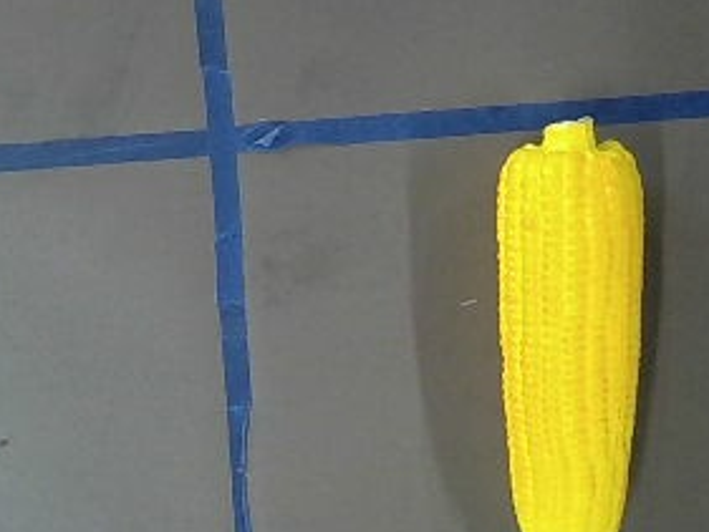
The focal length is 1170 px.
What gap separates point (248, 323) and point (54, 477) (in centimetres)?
9.7

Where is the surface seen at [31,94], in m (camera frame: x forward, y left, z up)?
(0.424, 0.117, 0.062)

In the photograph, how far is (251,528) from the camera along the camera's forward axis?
0.456 meters

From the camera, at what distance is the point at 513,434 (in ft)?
1.428

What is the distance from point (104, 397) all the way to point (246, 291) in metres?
0.068

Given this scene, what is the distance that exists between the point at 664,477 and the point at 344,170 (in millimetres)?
178

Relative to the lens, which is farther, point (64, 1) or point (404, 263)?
point (404, 263)

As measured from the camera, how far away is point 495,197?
17.68 inches

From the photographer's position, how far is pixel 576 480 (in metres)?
0.424

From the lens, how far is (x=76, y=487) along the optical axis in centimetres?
44.6

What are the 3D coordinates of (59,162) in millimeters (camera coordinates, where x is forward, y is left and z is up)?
(428, 109, 38)

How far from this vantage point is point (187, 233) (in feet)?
1.435

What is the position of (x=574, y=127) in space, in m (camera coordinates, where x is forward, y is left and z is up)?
(0.418, -0.075, 0.048)

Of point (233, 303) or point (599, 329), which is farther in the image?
point (233, 303)

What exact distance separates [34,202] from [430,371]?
0.163m

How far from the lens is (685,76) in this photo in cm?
45.1

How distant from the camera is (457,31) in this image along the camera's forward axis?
43.9 cm

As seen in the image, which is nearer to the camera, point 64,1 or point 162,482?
point 64,1

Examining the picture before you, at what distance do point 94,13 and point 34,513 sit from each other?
19.1cm

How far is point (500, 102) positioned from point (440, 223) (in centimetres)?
4.9

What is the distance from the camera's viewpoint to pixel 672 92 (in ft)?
1.482
